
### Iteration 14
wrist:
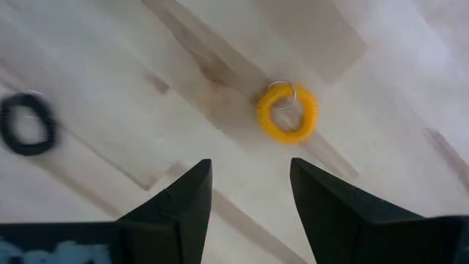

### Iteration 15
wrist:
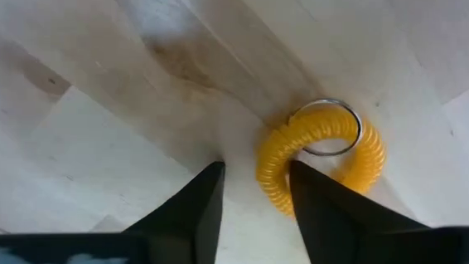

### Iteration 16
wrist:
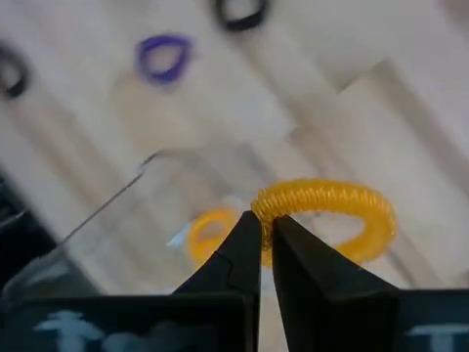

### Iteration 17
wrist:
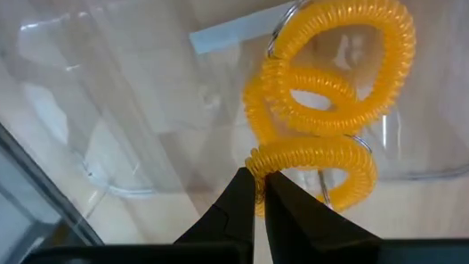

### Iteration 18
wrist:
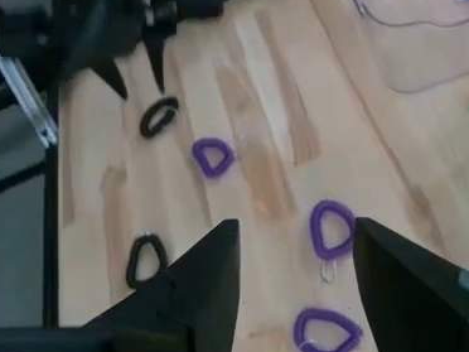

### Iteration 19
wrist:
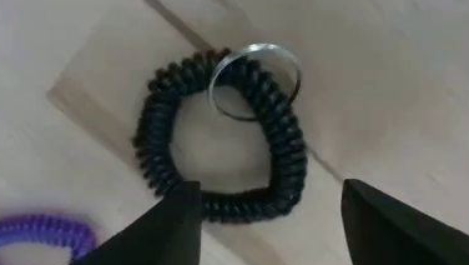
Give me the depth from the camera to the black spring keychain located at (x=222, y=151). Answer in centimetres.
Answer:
12.2 cm
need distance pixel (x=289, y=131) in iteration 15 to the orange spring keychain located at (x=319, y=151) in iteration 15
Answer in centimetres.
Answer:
1.8 cm
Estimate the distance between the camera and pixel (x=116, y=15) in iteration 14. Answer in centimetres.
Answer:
17.6 cm
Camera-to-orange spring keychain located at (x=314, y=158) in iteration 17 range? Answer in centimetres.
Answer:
10.2 cm
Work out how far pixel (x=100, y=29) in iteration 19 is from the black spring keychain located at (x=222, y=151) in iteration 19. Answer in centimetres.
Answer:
4.9 cm
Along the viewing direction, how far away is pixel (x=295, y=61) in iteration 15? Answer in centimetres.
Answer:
8.6 cm
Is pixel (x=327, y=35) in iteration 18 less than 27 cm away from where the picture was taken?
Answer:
nope
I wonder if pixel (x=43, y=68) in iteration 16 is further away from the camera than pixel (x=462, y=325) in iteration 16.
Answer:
yep
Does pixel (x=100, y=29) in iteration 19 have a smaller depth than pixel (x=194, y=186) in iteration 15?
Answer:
nope
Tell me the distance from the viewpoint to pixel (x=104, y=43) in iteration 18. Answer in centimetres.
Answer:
30.0 cm
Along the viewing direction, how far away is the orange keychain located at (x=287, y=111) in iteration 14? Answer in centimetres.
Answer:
20.1 cm
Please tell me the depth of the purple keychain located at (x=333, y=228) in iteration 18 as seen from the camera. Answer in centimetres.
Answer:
37.1 cm
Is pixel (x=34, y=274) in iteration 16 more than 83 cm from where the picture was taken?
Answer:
nope
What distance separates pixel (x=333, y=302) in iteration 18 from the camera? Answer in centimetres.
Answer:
34.4 cm
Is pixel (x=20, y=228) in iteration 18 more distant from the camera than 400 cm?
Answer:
nope
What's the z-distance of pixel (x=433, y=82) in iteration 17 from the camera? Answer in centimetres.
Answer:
11.7 cm
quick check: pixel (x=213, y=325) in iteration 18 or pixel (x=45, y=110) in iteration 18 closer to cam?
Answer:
pixel (x=213, y=325) in iteration 18
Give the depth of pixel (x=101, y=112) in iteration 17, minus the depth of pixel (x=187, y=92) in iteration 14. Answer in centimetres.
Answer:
-3.8 cm
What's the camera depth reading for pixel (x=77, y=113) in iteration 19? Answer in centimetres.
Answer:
12.4 cm
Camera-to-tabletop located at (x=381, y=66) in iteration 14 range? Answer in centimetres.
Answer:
19.3 cm
